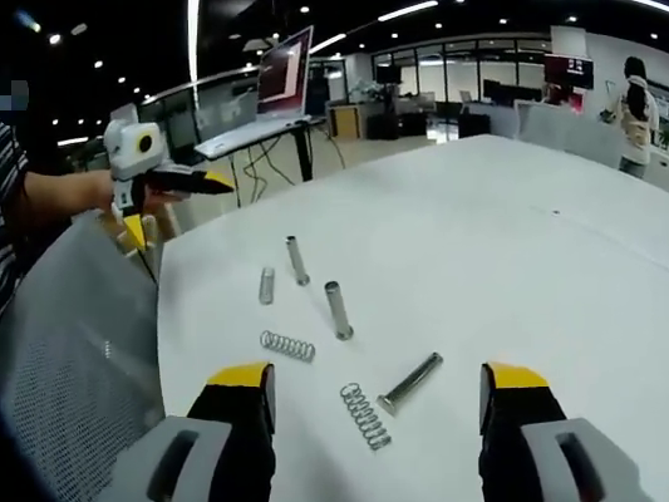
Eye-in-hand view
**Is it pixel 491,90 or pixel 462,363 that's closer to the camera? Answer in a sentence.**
Between pixel 462,363 and pixel 491,90, the nearer to the camera turns out to be pixel 462,363.

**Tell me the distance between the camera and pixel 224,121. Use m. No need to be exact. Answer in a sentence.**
The distance between the lens and pixel 224,121 is 4.6 meters.

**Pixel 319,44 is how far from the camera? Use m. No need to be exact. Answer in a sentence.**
The camera is separated from pixel 319,44 by 4.4 meters.

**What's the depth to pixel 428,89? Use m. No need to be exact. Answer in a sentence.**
Judging by eye, pixel 428,89 is 4.5 meters from the camera.

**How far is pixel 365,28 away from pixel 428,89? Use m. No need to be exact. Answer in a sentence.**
A straight line from pixel 365,28 to pixel 428,89 would be 1.9 meters long.

